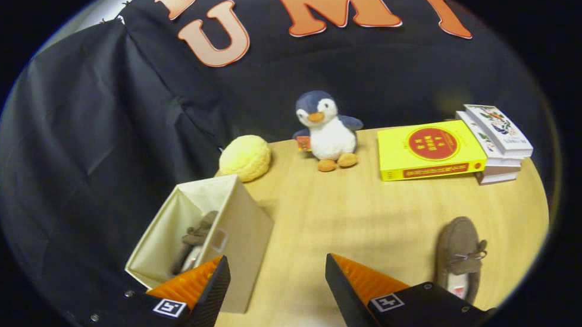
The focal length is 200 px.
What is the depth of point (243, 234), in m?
0.323
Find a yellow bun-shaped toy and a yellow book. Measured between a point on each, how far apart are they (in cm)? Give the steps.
Yellow bun-shaped toy: pixel (244, 157), depth: about 54.4 cm
Yellow book: pixel (435, 148), depth: about 33.4 cm
Offset in the image plane: about 45.4 cm
Depth offset = 54.4 - 33.4 = 21.0 cm
Distance = sqrt(offset in the image plane^2 + depth offset^2) = sqrt(45.4^2 + 21.0^2) = 50.0 cm
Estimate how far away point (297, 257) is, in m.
0.363
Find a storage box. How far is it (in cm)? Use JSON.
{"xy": [242, 227], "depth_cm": 32.3}
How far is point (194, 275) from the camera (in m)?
0.106
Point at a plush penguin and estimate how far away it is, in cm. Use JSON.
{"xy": [332, 128], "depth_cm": 44.9}
